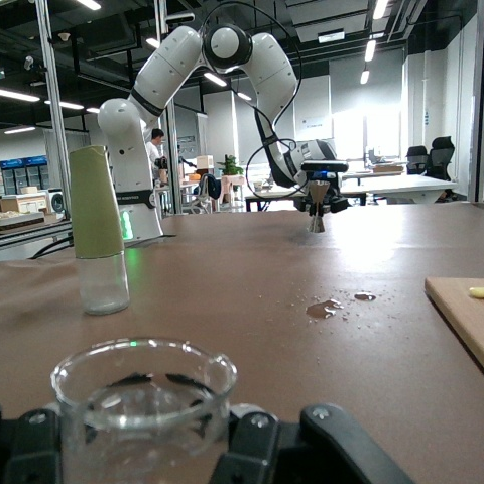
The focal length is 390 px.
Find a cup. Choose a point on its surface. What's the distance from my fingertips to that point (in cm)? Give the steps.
Where the fingertips would meet: at (161, 385), depth ≈ 16.4 cm
Cup: at (162, 417), depth ≈ 12.2 cm
Forward = object depth - fingertip depth = 12.2 - 16.4 = -4.2 cm
Right of the fingertips ≈ 0.3 cm
Down from the fingertips ≈ -0.5 cm
Distance = sqrt(forward^2 + right^2 + down^2) = sqrt((-4.2)^2 + 0.3^2 + (-0.5)^2) = 4.2 cm
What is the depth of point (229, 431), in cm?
11.9
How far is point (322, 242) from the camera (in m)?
0.932
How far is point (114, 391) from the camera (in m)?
0.164
